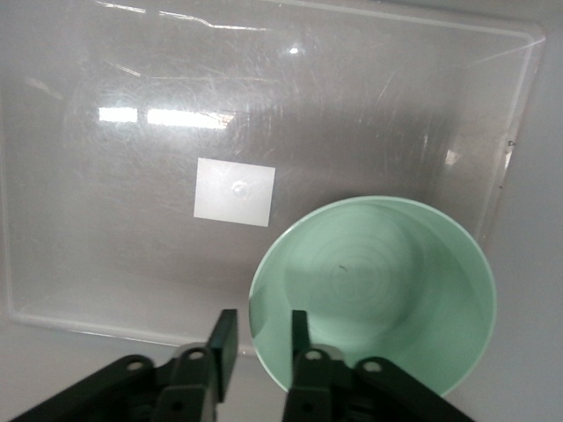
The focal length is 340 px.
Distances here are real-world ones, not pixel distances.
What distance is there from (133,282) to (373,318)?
15.4 centimetres

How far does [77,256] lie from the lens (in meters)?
0.212

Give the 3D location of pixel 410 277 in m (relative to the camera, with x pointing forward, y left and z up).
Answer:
(0.206, -0.076, -0.038)

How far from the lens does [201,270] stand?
0.696 ft

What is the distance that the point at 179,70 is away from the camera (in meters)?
0.185

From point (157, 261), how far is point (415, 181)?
162 mm

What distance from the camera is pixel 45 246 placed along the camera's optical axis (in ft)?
0.693

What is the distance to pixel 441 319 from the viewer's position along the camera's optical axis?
192 millimetres

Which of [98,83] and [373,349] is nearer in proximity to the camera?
[98,83]

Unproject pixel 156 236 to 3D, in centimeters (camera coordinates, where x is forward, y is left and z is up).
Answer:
(20.8, 7.8, -1.4)

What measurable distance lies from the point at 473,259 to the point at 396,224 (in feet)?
0.159

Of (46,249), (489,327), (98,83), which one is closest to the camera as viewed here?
(489,327)

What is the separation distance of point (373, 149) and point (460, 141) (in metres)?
0.049

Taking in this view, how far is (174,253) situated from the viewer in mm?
210

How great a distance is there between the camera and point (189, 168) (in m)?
0.198

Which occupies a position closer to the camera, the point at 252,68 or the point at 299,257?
the point at 252,68

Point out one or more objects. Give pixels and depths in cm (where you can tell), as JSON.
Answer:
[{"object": "bowl", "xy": [378, 291], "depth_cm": 21.2}, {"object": "clear box", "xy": [53, 176]}]

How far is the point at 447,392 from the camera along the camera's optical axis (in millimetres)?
173
